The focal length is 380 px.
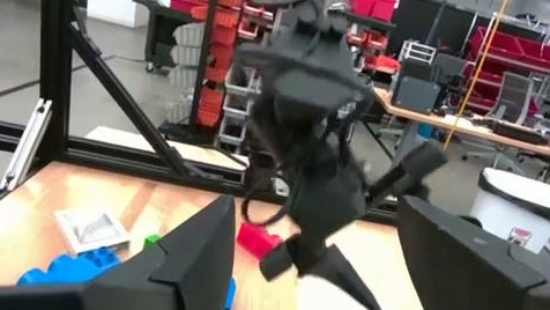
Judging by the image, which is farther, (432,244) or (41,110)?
(41,110)

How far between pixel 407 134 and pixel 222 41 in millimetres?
1412

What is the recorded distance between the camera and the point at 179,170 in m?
0.65

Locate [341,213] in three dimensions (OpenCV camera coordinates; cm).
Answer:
(4.6, 4.0, 25.5)

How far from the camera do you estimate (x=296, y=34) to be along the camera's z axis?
258 mm

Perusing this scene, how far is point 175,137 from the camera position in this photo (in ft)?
8.44

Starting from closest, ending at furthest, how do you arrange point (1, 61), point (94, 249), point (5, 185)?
point (94, 249), point (5, 185), point (1, 61)

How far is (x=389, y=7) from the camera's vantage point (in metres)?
2.01

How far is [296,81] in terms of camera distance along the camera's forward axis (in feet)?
0.80

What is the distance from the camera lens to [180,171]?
25.79 inches

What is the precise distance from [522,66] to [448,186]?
80.18 inches

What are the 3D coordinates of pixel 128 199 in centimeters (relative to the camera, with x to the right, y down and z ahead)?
(-22.7, 6.9, 58.6)

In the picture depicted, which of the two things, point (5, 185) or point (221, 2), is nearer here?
point (5, 185)

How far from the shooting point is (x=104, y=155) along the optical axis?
2.183 feet

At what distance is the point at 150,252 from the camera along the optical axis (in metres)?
0.07

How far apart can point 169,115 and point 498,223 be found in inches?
87.09

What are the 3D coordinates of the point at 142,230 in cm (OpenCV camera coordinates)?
(-18.4, 10.5, 52.6)

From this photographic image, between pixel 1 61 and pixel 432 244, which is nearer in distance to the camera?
pixel 432 244

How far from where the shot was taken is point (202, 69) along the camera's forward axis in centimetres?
251.8

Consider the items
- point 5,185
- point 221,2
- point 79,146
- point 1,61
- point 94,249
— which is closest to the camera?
point 94,249

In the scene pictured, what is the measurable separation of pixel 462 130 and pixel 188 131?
5.770ft

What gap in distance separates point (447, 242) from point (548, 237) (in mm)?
2257

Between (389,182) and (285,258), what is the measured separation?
0.345 ft
